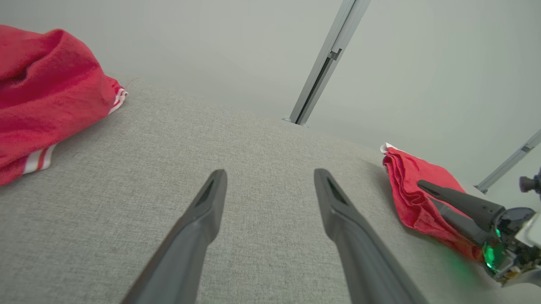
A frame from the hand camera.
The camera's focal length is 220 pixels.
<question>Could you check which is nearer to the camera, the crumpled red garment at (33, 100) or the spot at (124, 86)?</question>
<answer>Going with the crumpled red garment at (33, 100).</answer>
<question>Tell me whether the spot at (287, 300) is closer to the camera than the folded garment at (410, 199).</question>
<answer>Yep</answer>
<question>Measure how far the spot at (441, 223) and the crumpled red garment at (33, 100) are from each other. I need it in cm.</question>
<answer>I get 41.1 centimeters.</answer>
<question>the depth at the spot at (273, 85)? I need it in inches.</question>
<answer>Approximately 27.9 inches.</answer>
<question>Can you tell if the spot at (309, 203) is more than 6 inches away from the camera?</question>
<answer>Yep</answer>
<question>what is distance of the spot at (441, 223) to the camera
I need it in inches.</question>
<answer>9.9 inches, roughly.</answer>
